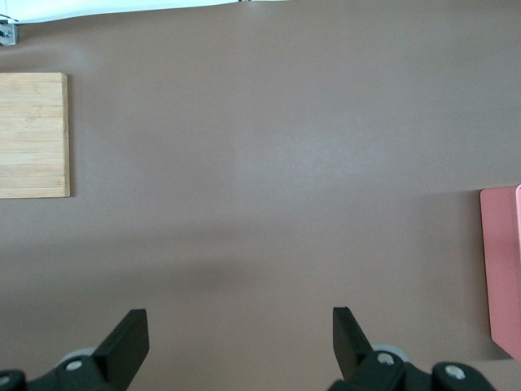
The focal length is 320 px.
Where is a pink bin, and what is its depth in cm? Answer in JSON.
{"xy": [503, 269], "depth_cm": 55.7}
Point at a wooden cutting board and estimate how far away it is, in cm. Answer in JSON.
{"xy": [32, 134], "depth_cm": 60.3}
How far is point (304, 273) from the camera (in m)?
0.617
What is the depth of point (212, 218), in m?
0.618
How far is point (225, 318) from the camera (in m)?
0.620
